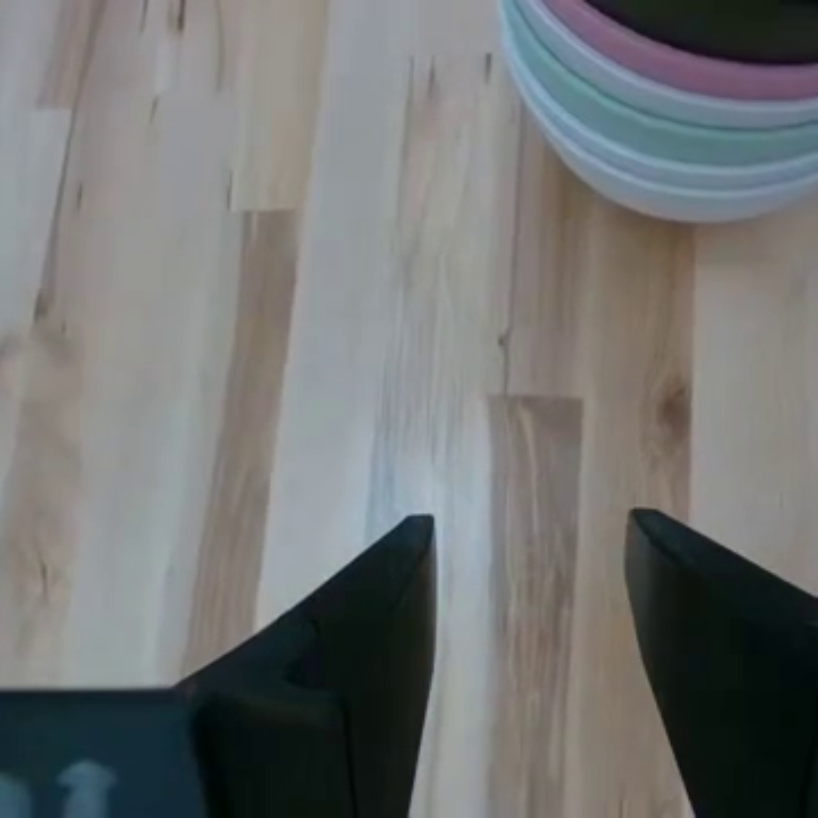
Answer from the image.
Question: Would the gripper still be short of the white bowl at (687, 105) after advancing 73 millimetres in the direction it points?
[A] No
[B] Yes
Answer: [B] Yes

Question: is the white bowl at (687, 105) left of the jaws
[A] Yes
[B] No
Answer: [B] No

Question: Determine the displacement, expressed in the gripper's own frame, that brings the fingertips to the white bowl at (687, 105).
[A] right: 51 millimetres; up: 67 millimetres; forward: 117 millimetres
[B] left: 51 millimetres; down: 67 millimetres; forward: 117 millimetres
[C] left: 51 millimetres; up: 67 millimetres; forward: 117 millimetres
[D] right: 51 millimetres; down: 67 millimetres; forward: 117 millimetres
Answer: [A] right: 51 millimetres; up: 67 millimetres; forward: 117 millimetres

